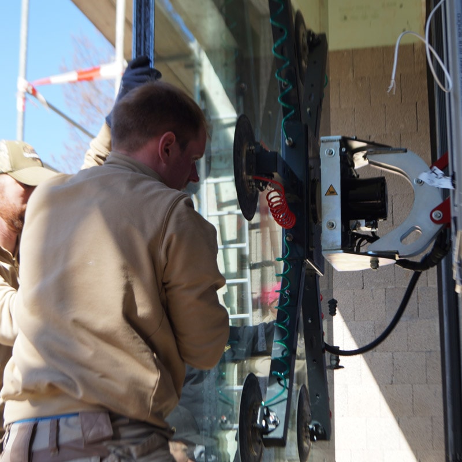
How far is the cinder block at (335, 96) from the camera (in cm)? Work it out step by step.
Opposite edges: (331, 75), (333, 111)
True size ≈ 34.0 cm
Size in pixels = √((333 − 331)² + (111 − 75)²) = 36 px
Focal length ≈ 630 px
Depth = focal length × true size ÷ size in pixels = 630 × 34.0 ÷ 36 = 595.0 cm
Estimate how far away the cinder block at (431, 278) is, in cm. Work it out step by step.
Opposite edges: (434, 267), (434, 288)
True size ≈ 17.6 cm
Size in pixels = 288 − 267 = 21 px
Depth = focal length × true size ÷ size in pixels = 630 × 17.6 ÷ 21 = 528.0 cm
